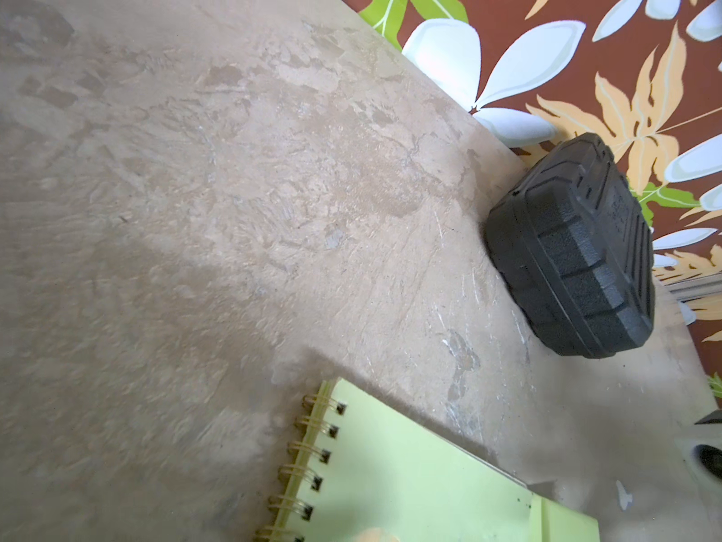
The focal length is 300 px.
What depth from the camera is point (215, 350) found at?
106 mm

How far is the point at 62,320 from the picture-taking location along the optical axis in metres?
0.083

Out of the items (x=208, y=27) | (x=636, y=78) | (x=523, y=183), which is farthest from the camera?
(x=636, y=78)

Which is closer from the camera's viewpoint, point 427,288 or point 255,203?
point 255,203

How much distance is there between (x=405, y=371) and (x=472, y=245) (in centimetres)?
11.6

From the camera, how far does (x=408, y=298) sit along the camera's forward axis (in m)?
0.178

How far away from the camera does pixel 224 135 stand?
13.6 cm

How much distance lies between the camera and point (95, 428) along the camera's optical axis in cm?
8.3

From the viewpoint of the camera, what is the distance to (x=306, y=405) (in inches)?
4.85

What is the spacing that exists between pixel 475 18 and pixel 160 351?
359 millimetres

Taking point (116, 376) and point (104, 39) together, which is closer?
point (116, 376)

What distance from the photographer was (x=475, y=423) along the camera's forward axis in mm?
186

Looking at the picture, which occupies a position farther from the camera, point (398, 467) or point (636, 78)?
point (636, 78)

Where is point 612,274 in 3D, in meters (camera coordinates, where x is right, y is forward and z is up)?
(0.169, 0.210, -0.002)

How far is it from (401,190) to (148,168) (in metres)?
0.143

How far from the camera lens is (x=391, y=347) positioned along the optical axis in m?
0.161

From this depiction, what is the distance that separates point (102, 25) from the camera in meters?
0.119

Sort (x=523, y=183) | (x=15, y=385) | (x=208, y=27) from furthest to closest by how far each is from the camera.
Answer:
(x=523, y=183)
(x=208, y=27)
(x=15, y=385)

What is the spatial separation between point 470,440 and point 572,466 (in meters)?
0.129

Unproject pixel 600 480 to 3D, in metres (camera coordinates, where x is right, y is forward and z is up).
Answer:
(0.202, 0.262, -0.165)

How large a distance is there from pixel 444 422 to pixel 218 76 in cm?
20.4

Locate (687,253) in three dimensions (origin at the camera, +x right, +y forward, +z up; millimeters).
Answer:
(582, 561, 29)

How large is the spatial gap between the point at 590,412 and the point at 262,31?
1.219ft
